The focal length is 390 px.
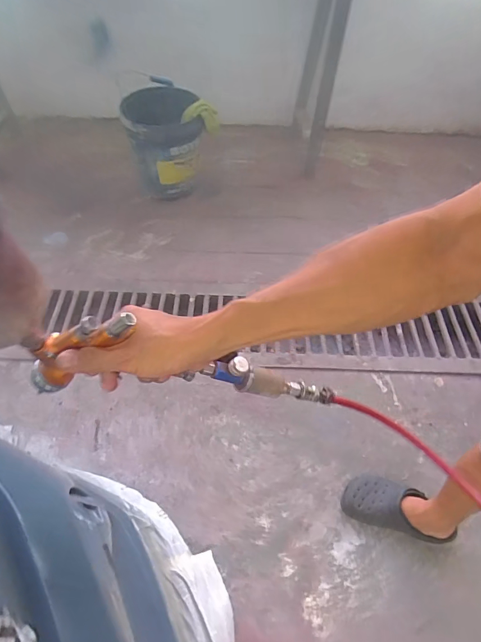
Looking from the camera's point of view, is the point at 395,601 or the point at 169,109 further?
the point at 169,109

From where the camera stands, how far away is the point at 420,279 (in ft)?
1.012

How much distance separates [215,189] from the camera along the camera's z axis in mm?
1711

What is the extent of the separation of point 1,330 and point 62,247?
4.257 feet

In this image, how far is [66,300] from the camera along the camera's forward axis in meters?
1.397

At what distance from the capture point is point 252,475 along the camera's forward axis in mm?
1019

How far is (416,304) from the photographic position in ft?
1.076

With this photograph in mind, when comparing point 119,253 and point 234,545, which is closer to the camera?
point 234,545

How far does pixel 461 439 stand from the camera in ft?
3.568

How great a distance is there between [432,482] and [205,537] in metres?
0.602

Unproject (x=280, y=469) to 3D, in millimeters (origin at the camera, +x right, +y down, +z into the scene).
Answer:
(105, 392, 1028)

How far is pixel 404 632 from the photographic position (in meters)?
0.863

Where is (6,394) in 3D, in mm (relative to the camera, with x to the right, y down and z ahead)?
(-666, 209, 1106)

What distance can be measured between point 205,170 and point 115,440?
1134 mm

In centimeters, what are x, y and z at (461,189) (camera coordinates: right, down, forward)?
(114.7, -68.2, 202.1)

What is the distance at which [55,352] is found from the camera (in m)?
0.388

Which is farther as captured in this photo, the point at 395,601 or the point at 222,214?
the point at 222,214

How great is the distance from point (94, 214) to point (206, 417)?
97.5cm

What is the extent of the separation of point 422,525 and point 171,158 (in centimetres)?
143.0

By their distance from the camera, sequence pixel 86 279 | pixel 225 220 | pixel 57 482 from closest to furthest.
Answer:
pixel 57 482 < pixel 86 279 < pixel 225 220

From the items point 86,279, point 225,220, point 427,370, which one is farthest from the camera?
point 225,220

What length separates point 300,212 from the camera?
1.568 metres

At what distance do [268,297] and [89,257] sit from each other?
1258 mm
